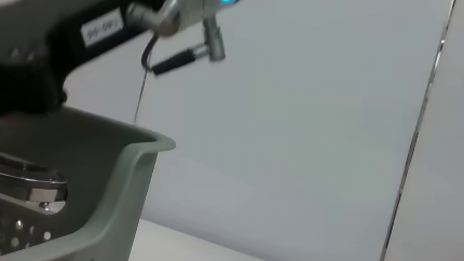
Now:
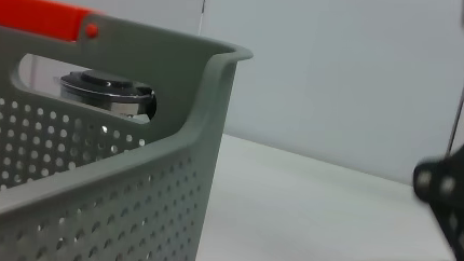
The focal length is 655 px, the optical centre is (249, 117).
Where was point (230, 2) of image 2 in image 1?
[168, 88]
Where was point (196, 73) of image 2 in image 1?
[114, 162]
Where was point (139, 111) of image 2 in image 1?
[57, 198]
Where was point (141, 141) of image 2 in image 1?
[47, 235]
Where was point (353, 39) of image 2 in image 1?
[291, 133]
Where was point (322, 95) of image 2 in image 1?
[257, 188]
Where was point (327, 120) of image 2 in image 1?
[261, 214]
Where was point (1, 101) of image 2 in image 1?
out of view
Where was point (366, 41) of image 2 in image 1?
[304, 136]
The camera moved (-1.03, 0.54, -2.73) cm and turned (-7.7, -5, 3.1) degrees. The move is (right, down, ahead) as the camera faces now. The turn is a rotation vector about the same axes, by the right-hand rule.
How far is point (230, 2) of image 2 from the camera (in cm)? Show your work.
Match in image 1: (168, 88)
Lens distortion: small
With the camera's turn undone = (168, 88) rotated by (7.7, 5, -3.1) degrees = (221, 2)
Disparity in x = 221 - 230 = -9 px, too small to triangulate
Depth by eye ≈ 94.5 cm
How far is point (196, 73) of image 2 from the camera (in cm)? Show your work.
Match in image 1: (114, 162)
Lens distortion: small
With the camera's turn undone = (114, 162) rotated by (7.7, 5, -3.1) degrees = (173, 79)
Disparity in x = 173 - 196 = -23 px
Pixels from centre = 173 - 249 = -76 px
Depth = (focal length · move right - pixels from centre · move ahead) / disparity = (655 · (-1.03) - (-76) · (-2.73)) / (-23) = (-674.65 - 207.48) / (-23) = -882.13 / (-23) = 38.4 cm
